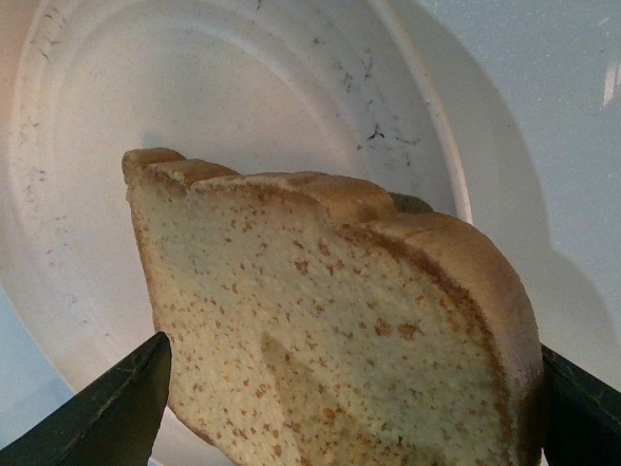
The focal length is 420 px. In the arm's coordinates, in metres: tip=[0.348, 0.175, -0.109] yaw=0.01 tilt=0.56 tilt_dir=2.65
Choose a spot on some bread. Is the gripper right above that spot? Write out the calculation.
Bread: pixel (330, 316)
Where the gripper would land: (343, 348)
Gap right in the image: about -0.004 m
Gap up in the image: about 0.007 m
Image right, in the arm's axes = (cos(yaw), sin(yaw)) = (cos(0.01), sin(0.01)) = (1.000, 0.010)
Image up, in the arm's axes = (-sin(yaw), cos(yaw)) = (-0.010, 1.000)
Move = gap right * image right + gap up * image up = -0.004 * (1.000, 0.010) + 0.007 * (-0.010, 1.000) = (-0.004, 0.007) m
New position = tip + move = (0.348, 0.175) + (-0.004, 0.007) = (0.344, 0.182) m
Length of the move = sqrt((-0.004)^2 + 0.007^2) = 0.008 m
Lined up (within 0.02 m)? 0.008 < 0.02, so yes
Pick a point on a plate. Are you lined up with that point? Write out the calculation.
Plate: pixel (236, 104)
Where the gripper would land: (343, 348)
Gap right in the image: about -0.058 m
Gap up in the image: about 0.061 m
Image right, in the arm's axes = (cos(yaw), sin(yaw)) = (cos(0.01), sin(0.01)) = (1.000, 0.010)
Image up, in the arm's axes = (-sin(yaw), cos(yaw)) = (-0.010, 1.000)
Move = gap right * image right + gap up * image up = -0.058 * (1.000, 0.010) + 0.061 * (-0.010, 1.000) = (-0.059, 0.060) m
New position = tip + move = (0.348, 0.175) + (-0.059, 0.060) = (0.289, 0.235) m
Length of the move = sqrt((-0.059)^2 + 0.060^2) = 0.084 m
Lined up (within 0.02 m)? 0.084 >= 0.02, so no
